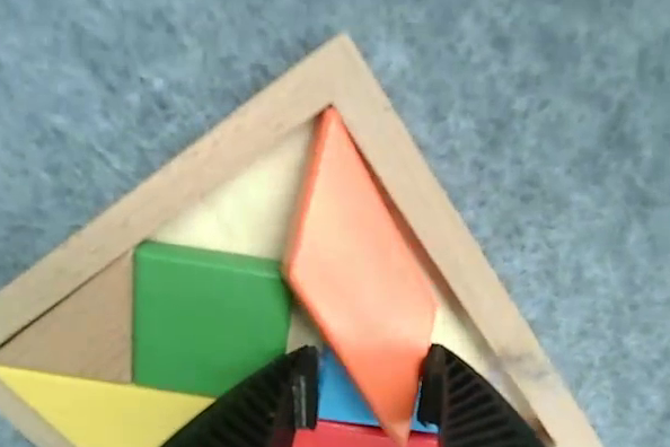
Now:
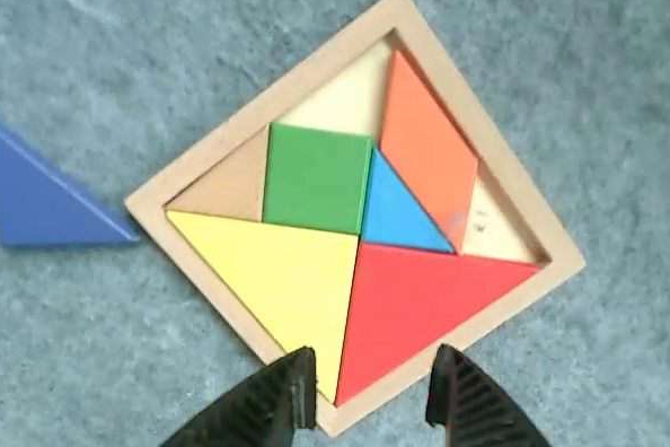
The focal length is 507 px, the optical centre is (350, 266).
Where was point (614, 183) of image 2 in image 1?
[663, 330]
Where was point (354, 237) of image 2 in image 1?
hidden
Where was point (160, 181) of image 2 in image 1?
out of view
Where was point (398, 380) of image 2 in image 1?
out of view
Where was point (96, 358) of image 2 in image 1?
out of view
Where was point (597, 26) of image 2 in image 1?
out of view
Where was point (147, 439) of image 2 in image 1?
out of view
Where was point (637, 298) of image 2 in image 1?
out of view
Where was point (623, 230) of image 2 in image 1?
[665, 391]
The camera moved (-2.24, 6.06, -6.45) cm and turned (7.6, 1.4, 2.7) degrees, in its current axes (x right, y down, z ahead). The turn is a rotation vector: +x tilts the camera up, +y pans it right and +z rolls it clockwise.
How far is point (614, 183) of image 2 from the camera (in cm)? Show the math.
Same point in image 1: (663, 330)
Lens distortion: small
Corrected for the turn = (663, 330) rotated by (-7.6, -1.4, -2.7) degrees = (658, 384)
Shift in y = 384 − 183 = 201 px
Pixels from centre = 384 − 266 = 118 px
Depth = (focal length × move down − pixels from centre × move ahead) ÷ shift = (507 × 6.06 − 118 × (-6.45)) ÷ 201 = (3072.42 − (-761.1)) ÷ 201 = 3833.52 ÷ 201 = 19.1 cm
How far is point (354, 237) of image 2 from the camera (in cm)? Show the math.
Same point in image 1: hidden, so can't triangulate
Depth ≈ 18.2 cm
